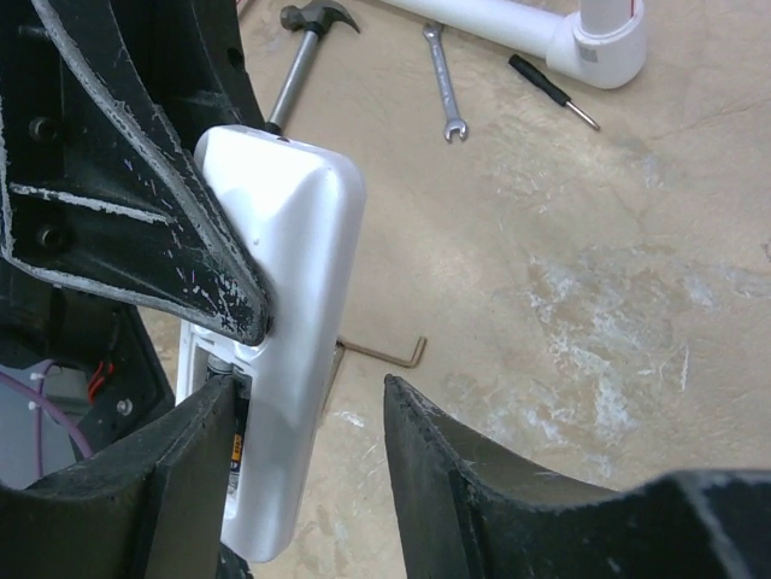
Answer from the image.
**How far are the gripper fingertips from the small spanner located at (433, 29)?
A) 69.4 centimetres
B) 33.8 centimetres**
B

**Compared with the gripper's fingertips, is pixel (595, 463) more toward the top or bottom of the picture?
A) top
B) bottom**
B

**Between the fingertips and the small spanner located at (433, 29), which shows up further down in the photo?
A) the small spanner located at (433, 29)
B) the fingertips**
B

